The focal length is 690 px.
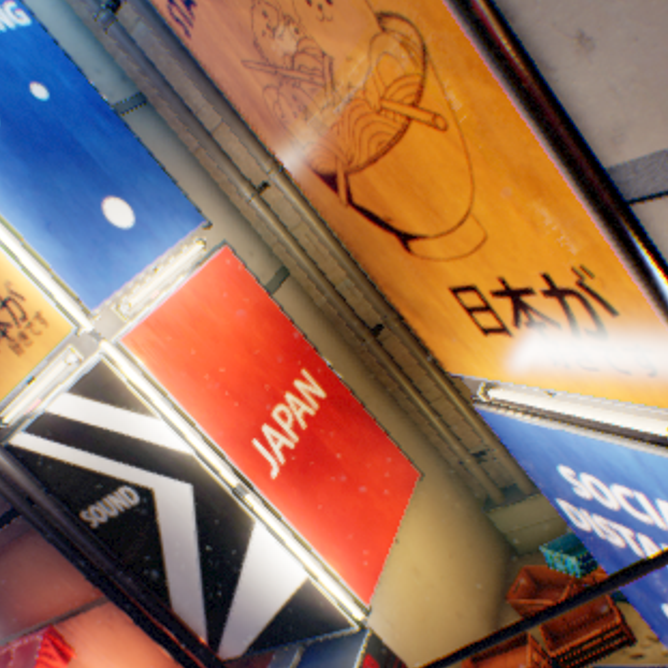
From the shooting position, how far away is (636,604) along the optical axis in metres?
5.67

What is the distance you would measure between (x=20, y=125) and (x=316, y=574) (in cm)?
601

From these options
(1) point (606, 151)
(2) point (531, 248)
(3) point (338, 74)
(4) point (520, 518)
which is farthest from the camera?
(4) point (520, 518)

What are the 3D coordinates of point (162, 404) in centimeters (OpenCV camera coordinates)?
(-186, 78, 718)

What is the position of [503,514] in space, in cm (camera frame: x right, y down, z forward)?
(255, 281, 1052)

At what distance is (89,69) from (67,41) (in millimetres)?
411

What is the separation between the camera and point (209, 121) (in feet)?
31.2

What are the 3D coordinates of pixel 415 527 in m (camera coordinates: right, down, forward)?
(1.12, 2.76, 9.55)

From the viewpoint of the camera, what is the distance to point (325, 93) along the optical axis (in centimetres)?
367

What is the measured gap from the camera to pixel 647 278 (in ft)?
8.79

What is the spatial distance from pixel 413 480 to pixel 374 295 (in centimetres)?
272

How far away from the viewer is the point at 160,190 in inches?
349

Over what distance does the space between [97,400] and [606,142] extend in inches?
237

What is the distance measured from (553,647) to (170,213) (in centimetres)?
733

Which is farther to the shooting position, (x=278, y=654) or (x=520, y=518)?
(x=520, y=518)

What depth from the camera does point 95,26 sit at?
9.41 m

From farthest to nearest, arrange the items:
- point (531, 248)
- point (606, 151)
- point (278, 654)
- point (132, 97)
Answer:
point (132, 97) > point (278, 654) > point (531, 248) > point (606, 151)

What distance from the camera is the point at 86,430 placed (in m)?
7.66

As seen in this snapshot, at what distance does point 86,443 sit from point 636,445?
6132 mm

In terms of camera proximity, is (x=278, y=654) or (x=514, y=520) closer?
(x=278, y=654)

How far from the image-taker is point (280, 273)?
10.0 m

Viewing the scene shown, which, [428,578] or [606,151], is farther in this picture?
[428,578]

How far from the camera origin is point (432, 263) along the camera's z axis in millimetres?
4092
